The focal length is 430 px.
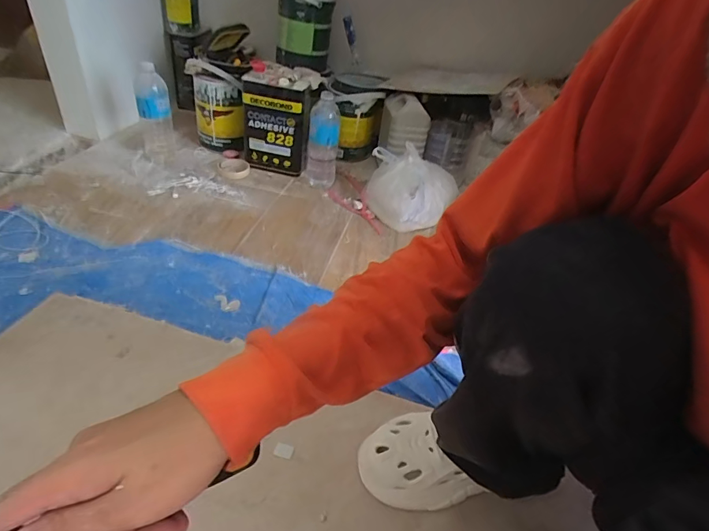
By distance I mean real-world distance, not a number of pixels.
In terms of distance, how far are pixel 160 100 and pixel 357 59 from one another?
64.7 centimetres

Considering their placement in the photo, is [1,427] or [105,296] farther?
[105,296]

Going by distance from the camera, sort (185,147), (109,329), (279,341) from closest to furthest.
(279,341)
(109,329)
(185,147)

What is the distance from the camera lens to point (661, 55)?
21.5 centimetres

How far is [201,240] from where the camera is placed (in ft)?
3.104

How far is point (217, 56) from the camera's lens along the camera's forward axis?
1.161m

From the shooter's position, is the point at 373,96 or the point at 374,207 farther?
the point at 373,96

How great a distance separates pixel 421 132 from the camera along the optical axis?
1.207 metres

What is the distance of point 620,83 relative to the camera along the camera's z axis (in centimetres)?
23.1

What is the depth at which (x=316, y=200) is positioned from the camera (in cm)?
113.1

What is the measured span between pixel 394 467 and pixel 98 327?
500 millimetres

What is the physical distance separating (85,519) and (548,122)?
1.121 ft

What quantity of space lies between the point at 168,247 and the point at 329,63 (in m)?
0.823

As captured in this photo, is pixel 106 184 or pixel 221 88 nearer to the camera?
pixel 106 184

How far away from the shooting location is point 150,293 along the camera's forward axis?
2.618ft

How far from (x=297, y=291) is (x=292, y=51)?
33.06 inches

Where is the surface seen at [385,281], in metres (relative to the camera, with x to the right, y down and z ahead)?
(0.024, 0.012, 0.332)

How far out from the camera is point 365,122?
1.276 meters

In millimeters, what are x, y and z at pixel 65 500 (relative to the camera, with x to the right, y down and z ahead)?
(-140, 114, 208)

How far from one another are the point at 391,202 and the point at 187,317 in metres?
0.572

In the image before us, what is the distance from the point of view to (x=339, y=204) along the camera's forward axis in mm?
1143

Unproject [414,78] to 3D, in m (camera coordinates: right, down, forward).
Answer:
(0.178, -0.556, 1.277)

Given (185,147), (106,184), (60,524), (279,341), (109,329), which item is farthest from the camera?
(185,147)
